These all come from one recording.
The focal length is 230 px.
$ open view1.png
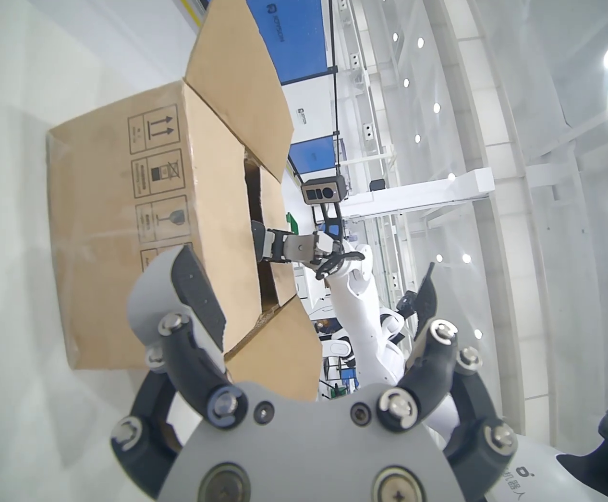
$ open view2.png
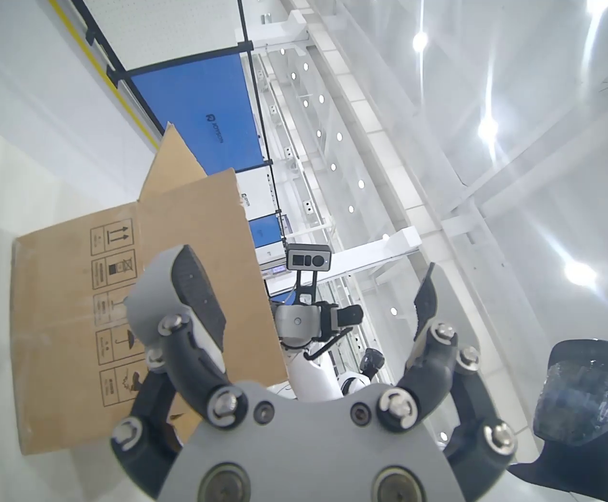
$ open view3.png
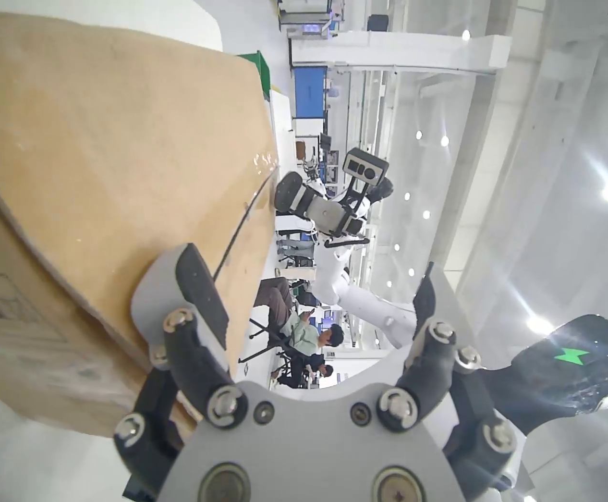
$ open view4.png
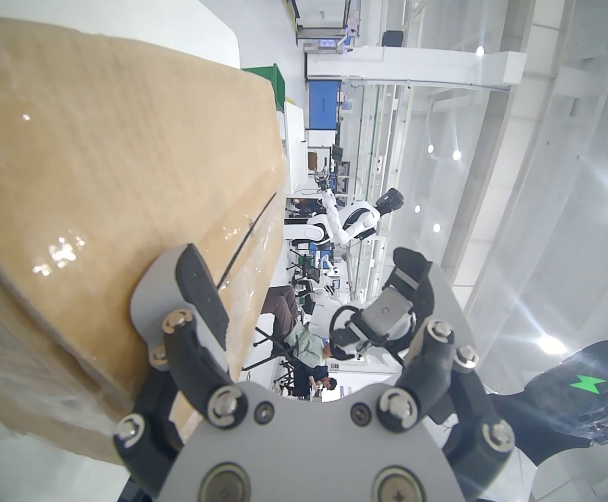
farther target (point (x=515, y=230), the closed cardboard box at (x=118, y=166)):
Point (x=515, y=230).
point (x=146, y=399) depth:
7.4 centimeters.
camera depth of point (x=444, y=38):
427.3 centimeters.
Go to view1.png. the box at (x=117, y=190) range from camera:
19.3 centimeters.
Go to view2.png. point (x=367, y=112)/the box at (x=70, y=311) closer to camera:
The box at (x=70, y=311).
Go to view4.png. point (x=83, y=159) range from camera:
6.8 centimeters.
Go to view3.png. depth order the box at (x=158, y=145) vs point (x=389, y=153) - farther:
Point (x=389, y=153).
